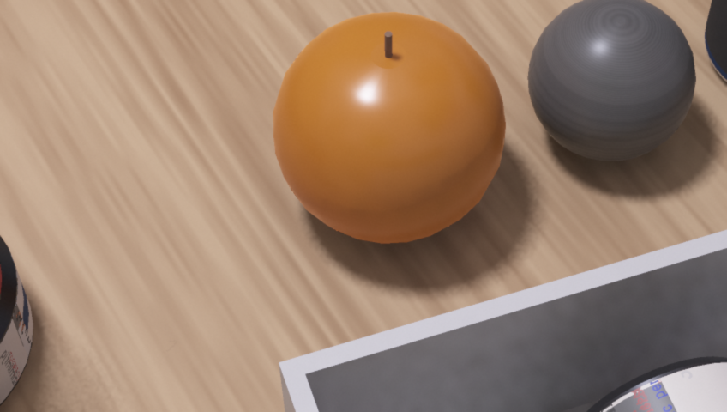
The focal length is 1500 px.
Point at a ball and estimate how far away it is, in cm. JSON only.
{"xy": [611, 78], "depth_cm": 50.9}
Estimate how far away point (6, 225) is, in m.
0.542
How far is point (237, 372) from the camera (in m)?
0.504
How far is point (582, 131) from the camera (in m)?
0.521
